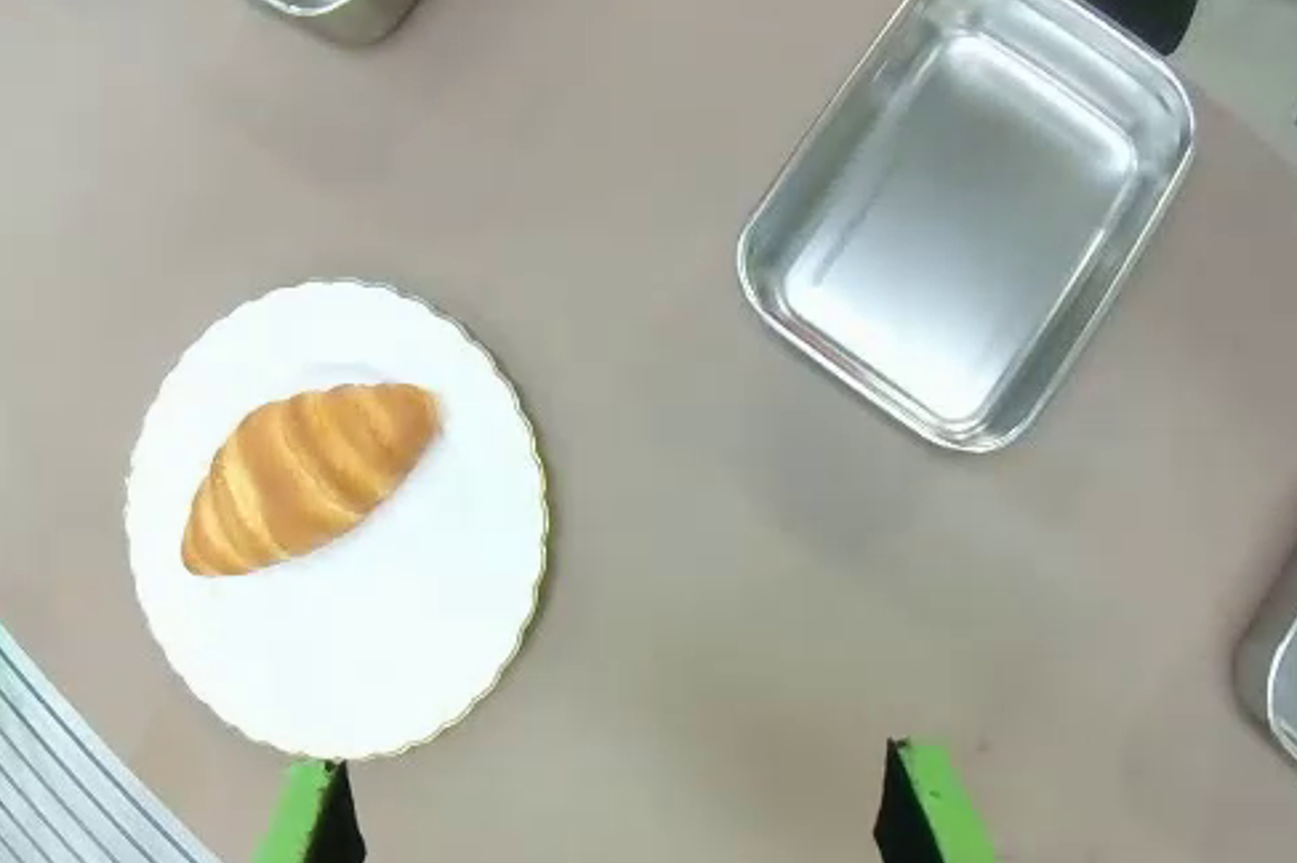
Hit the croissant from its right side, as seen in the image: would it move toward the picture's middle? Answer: no
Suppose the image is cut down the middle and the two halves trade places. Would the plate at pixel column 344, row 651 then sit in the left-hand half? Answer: no
